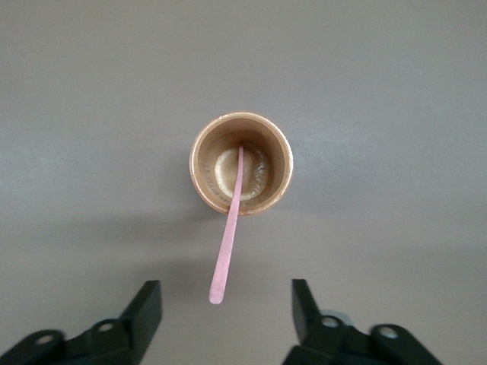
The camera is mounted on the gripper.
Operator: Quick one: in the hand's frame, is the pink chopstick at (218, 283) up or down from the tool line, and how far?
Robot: 0.8 centimeters up
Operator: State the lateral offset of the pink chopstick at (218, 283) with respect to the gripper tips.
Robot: 0.3 centimeters left
